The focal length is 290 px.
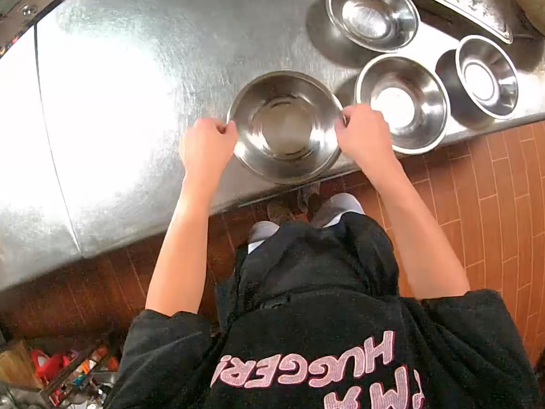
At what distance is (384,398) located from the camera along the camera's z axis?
0.638 feet

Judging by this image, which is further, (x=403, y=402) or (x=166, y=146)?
(x=166, y=146)

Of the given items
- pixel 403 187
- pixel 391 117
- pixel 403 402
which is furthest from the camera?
pixel 391 117

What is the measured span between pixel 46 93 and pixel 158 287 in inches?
26.05

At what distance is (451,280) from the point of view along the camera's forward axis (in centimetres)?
32.6

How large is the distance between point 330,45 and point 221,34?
232mm

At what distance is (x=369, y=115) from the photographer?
37.8 cm

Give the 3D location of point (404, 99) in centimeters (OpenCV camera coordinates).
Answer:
(27.8, -22.4, 54.2)

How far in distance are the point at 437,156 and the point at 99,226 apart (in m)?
1.49

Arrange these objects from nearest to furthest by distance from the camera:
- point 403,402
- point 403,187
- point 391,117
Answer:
point 403,402 → point 403,187 → point 391,117

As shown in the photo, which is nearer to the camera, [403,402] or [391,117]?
[403,402]

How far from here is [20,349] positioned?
142.5 cm

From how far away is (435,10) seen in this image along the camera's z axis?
485mm

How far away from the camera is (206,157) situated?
404mm

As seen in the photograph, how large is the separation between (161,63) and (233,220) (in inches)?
38.05

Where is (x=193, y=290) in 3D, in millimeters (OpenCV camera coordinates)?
(-108, 116, 377)

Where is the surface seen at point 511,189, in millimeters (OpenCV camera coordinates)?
(1416, -132, 1289)

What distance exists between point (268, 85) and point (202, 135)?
0.480 ft

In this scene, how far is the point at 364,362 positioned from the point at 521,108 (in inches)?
34.95

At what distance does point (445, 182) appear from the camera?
52.59 inches

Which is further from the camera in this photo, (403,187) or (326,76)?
(326,76)

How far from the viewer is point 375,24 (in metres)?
0.54

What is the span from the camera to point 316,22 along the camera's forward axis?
1.789ft
